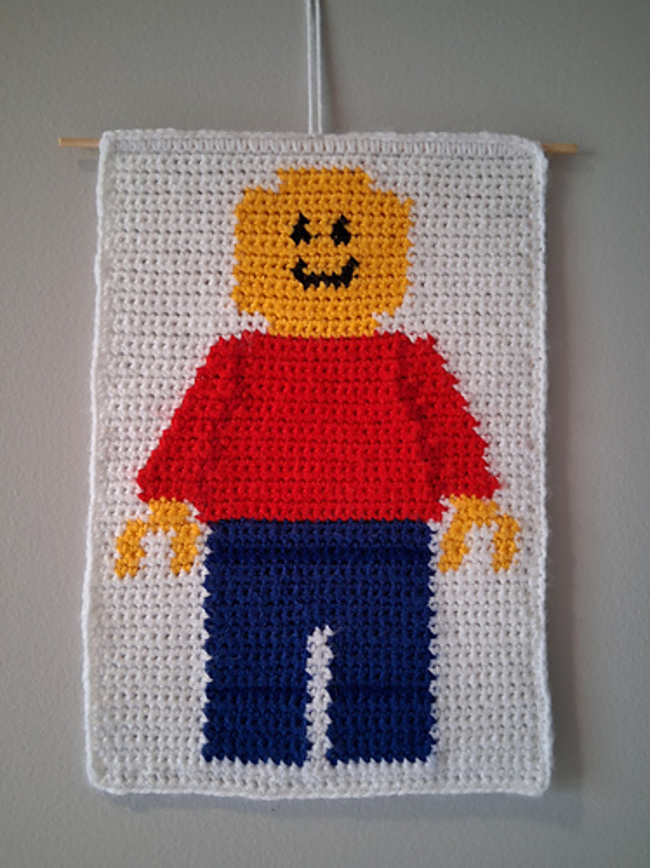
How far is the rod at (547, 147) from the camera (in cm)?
40.0
